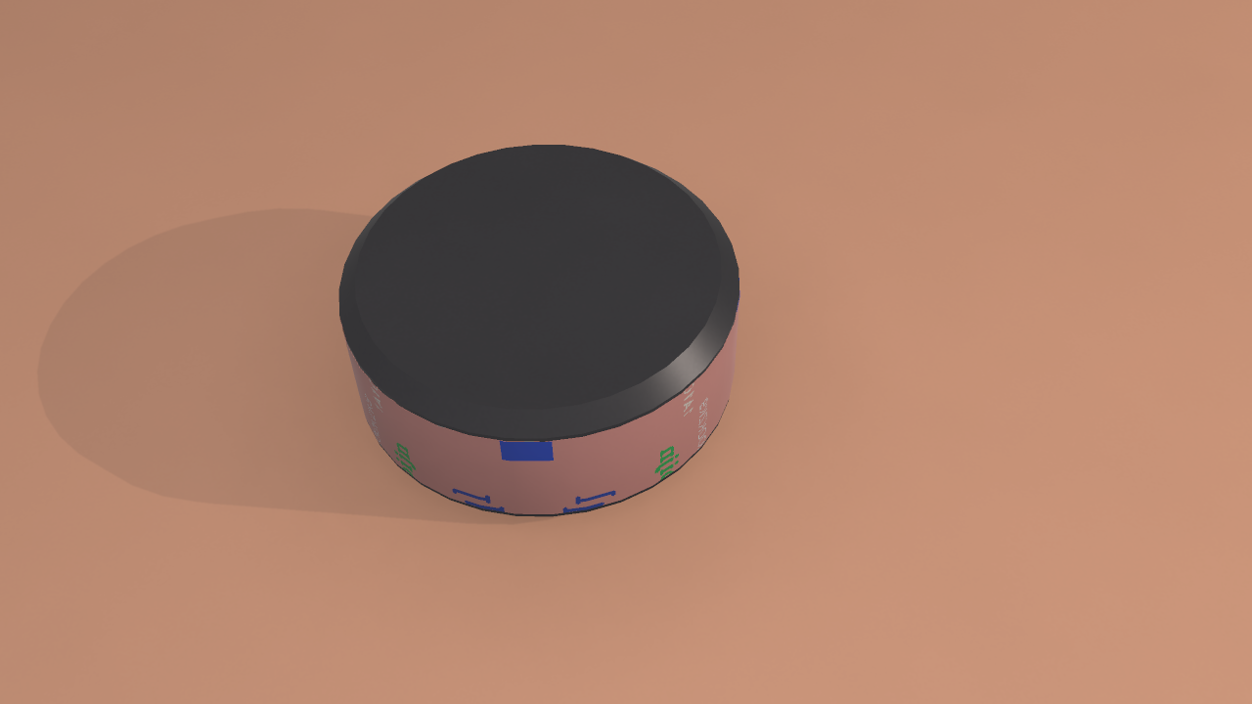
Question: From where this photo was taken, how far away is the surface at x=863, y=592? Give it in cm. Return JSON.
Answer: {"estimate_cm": 27.9}

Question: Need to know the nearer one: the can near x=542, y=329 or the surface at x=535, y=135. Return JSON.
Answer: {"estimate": "can near x=542, y=329"}

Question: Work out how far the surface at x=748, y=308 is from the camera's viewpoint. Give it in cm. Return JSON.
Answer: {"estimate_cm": 32.9}

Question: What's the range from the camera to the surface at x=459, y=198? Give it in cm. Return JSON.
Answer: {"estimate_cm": 30.4}

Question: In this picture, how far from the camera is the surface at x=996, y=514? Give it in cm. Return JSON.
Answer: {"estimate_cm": 29.0}

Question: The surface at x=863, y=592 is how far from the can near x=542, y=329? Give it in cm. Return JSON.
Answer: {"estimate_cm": 8.4}

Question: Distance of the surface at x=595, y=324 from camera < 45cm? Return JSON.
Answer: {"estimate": true}

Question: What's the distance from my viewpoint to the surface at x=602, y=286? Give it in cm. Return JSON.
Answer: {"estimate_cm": 28.6}

